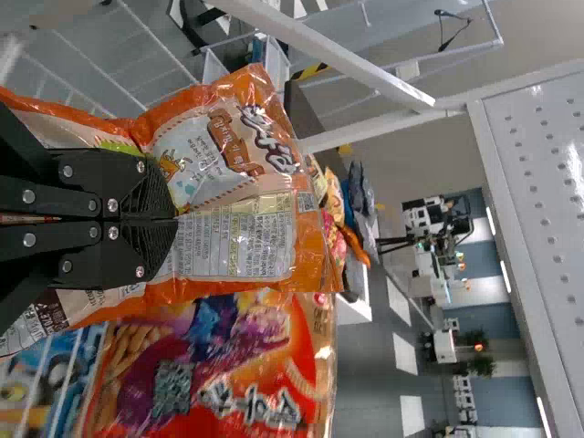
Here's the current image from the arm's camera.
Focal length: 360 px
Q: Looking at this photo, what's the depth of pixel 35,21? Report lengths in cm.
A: 29.3 centimetres
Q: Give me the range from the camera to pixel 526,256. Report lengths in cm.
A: 29.4 centimetres
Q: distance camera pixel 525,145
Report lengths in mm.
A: 332 millimetres
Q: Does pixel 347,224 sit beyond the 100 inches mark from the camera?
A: no
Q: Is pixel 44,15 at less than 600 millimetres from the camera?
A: yes
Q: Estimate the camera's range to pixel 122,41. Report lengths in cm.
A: 168.7 centimetres
